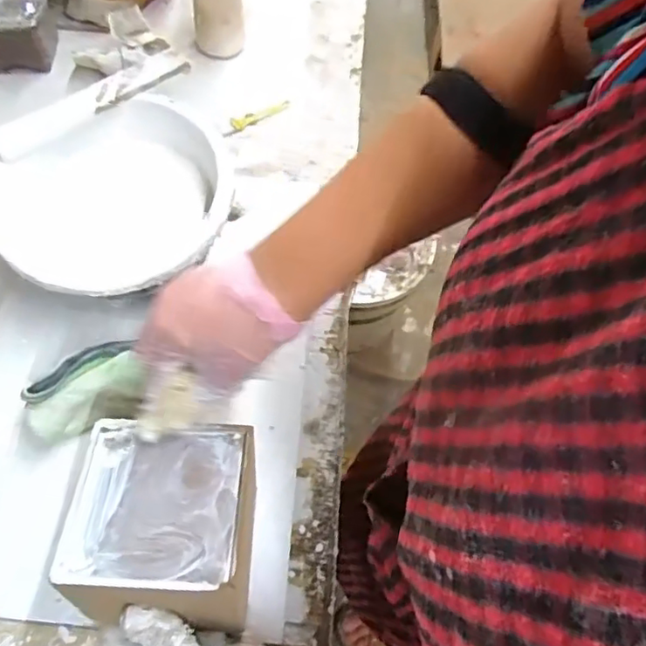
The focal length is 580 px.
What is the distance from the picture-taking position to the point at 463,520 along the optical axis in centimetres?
18.9

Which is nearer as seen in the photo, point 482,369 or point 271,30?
point 482,369

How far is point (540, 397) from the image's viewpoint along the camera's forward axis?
0.169 m

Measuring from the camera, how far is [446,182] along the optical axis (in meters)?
0.316

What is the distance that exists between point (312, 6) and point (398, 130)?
577mm

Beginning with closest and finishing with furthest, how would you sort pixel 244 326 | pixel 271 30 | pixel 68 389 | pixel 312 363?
pixel 244 326, pixel 68 389, pixel 312 363, pixel 271 30

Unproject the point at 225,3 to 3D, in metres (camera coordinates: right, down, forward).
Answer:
(-0.115, -0.367, 0.684)

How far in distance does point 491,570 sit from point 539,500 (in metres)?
0.029

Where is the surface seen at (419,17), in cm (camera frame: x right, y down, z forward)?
(28.3, -91.0, 180.8)

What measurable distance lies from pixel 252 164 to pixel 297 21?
256 mm

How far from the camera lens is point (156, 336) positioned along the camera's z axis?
1.085 ft

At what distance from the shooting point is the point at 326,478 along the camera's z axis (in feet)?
1.625

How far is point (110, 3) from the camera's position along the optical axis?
2.371 feet

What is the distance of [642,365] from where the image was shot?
14.6 centimetres

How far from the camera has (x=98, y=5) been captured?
2.370 feet

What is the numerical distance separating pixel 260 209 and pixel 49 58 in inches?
13.49

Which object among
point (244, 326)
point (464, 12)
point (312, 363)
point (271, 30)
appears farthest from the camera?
point (464, 12)

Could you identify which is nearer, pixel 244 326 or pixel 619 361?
pixel 619 361

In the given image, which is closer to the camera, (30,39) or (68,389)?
(68,389)

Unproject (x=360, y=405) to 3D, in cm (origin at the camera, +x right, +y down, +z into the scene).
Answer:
(7.7, 18.3, 125.4)

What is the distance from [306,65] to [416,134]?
492mm

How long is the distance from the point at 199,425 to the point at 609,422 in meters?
0.293

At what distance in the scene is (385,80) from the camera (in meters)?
1.701
